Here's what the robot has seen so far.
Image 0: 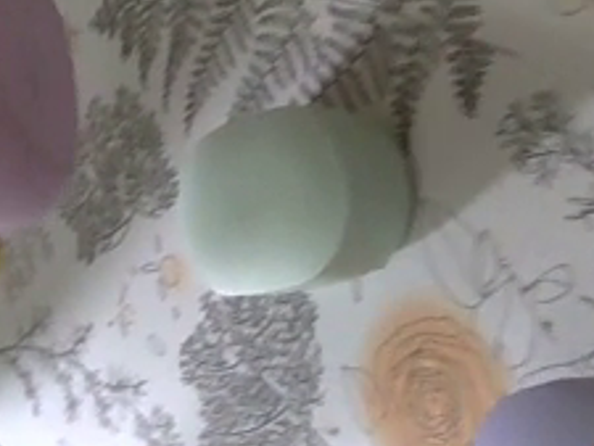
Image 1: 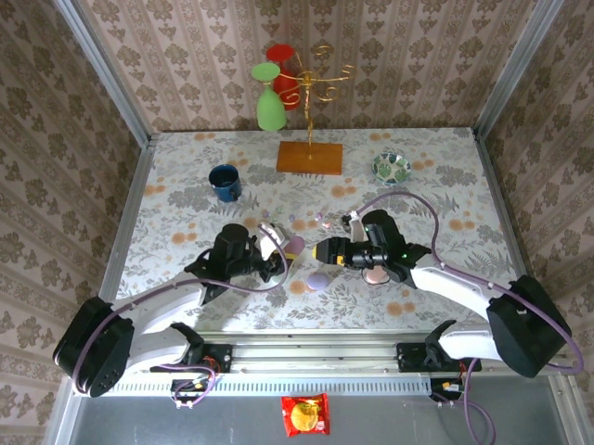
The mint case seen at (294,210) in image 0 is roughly 3.9 centimeters across.
